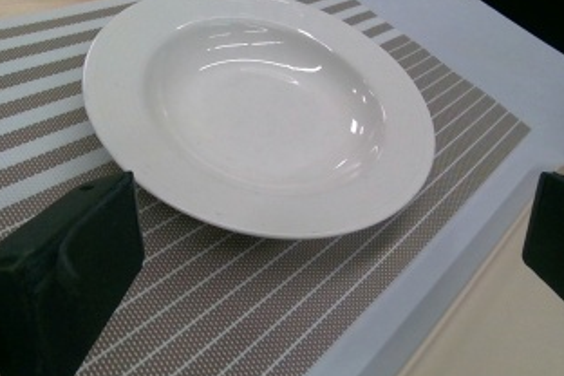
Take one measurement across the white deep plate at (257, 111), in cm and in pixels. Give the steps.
Real span ≈ 20.2 cm
Edge pixels: (84, 74), (433, 155)
Span in pixels = sqrt((433 - 84)^2 + (155 - 74)^2) = 358 px
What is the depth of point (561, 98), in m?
0.40
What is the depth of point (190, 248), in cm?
20.1
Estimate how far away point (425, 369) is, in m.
0.19
